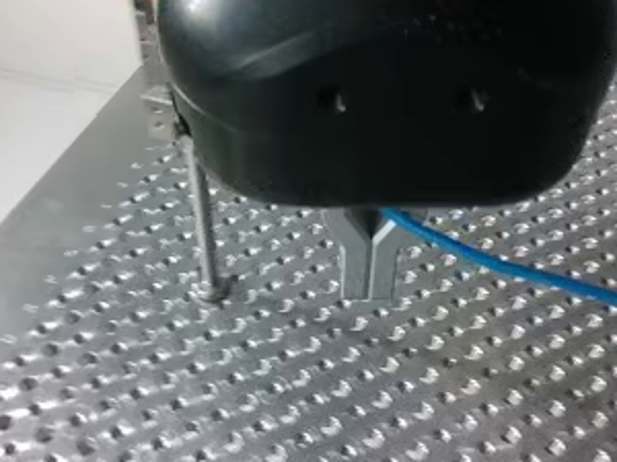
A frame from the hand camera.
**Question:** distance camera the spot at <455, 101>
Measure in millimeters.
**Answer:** 81 mm

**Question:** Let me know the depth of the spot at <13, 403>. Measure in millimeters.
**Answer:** 288 mm

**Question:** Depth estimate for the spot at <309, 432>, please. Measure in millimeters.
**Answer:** 283 mm

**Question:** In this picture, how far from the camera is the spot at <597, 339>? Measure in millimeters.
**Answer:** 326 mm

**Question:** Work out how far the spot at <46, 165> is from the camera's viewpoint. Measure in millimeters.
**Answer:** 1461 mm

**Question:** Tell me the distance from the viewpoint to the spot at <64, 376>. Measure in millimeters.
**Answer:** 299 mm

